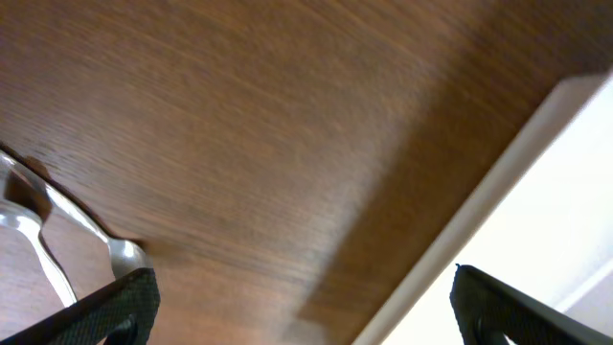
The metal spoon at pixel (x=20, y=219) right of the gripper? Answer in JSON. Answer: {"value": false}
how much further does the gripper need to advance to be level with the metal spoon at pixel (x=20, y=219)
I need it in mm. Answer in JSON. Answer: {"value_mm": 81}
